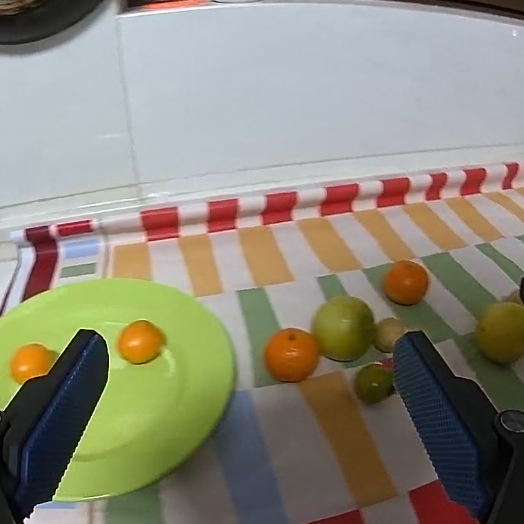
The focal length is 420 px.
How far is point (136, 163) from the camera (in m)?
0.447
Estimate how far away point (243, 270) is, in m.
0.416
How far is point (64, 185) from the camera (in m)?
0.438
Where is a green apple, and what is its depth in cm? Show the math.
Pixel: (343, 337)
Edges: (343, 295), (343, 362)
Size in the image = 362 - 295 = 67 px
Actual size ≈ 5.0 cm
Depth = focal length * actual size / size in the image = 420 * 5.0 / 67 = 31.3 cm
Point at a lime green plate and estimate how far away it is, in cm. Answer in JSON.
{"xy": [152, 416], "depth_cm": 26.1}
